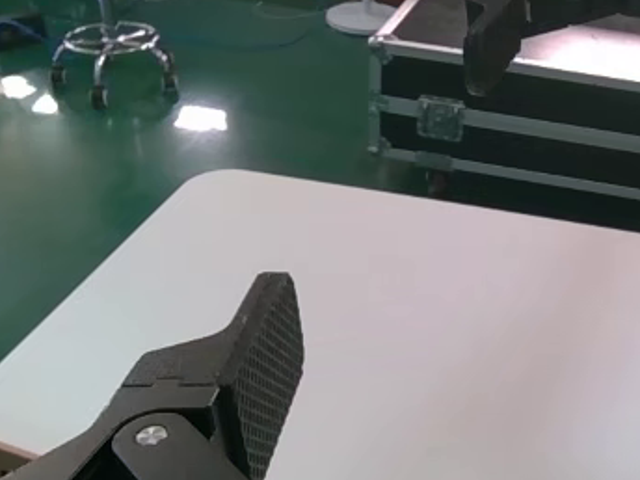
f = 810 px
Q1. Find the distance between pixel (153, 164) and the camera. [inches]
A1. 94.7

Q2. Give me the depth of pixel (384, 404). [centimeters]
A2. 63.8

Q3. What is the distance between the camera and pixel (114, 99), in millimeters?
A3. 2752

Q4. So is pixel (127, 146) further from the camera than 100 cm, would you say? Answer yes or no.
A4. Yes

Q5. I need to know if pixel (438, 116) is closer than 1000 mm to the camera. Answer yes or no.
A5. No

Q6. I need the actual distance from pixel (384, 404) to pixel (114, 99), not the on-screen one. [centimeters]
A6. 229.0

